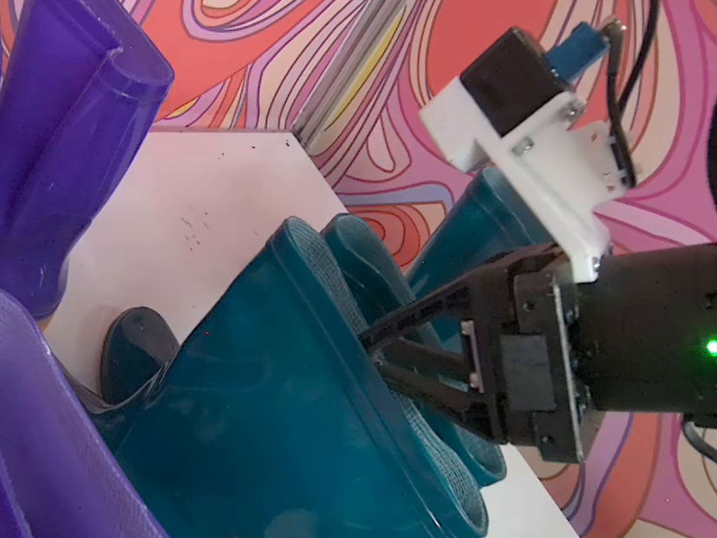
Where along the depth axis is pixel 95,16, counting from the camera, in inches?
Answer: 13.6 in
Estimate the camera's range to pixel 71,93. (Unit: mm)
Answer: 346 mm
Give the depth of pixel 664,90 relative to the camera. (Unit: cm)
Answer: 73.5 cm
